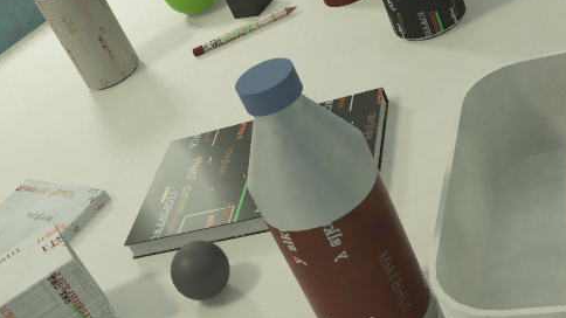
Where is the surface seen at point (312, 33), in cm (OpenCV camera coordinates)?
(2.9, -12.4, 84.7)

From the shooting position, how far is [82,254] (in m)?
0.691

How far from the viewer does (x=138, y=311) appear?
601 millimetres

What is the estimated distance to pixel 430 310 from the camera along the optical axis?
1.568ft

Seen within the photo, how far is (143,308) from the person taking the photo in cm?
60.2

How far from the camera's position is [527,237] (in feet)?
1.653

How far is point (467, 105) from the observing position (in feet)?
1.697

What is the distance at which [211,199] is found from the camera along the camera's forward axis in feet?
2.136

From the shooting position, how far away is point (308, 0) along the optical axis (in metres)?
0.916

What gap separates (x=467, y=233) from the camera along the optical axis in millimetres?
474
